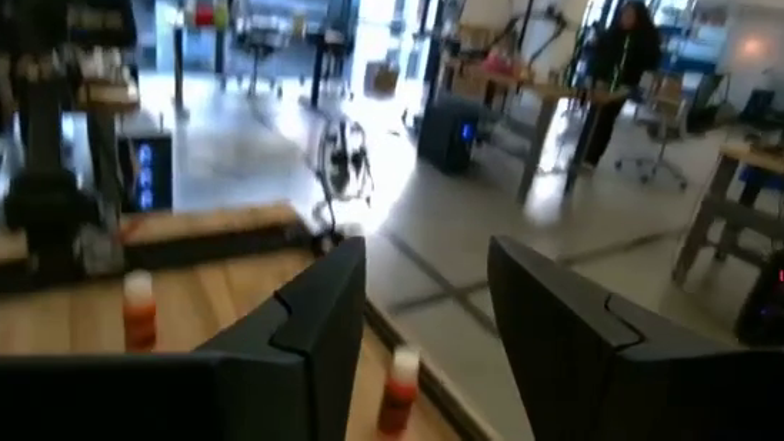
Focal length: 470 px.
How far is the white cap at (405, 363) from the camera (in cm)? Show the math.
Actual size ≈ 3.6 cm
Opposite edges: (405, 346), (405, 383)
Apparent size = 383 - 346 = 37 px
Distance from the camera = focal length · actual size / apparent size = 470 · 3.6 / 37 = 45.7 cm
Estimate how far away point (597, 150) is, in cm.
408.8
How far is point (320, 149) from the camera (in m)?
2.67
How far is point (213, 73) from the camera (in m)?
4.73
